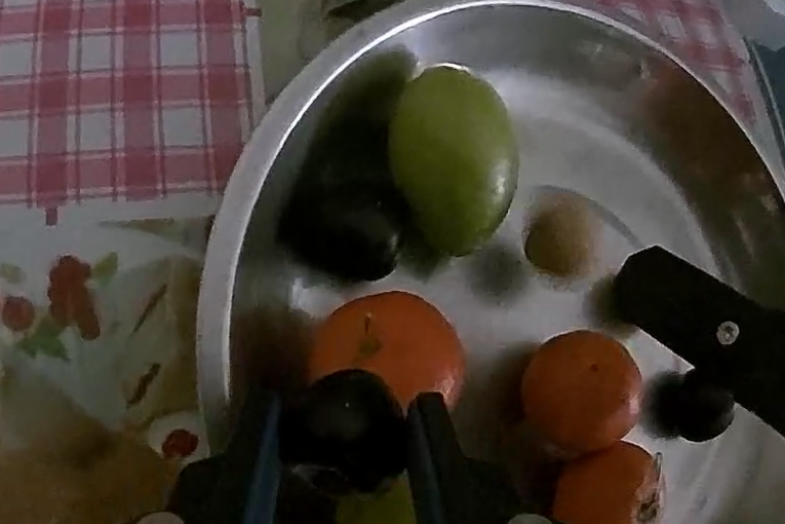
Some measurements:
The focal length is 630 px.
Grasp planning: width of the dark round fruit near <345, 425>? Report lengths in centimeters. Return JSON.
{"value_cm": 2.4}

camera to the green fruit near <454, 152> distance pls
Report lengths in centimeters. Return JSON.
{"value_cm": 16.5}

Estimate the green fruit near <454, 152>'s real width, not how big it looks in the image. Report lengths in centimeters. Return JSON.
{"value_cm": 3.6}

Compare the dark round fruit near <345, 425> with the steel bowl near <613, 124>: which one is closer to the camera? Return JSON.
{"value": "dark round fruit"}

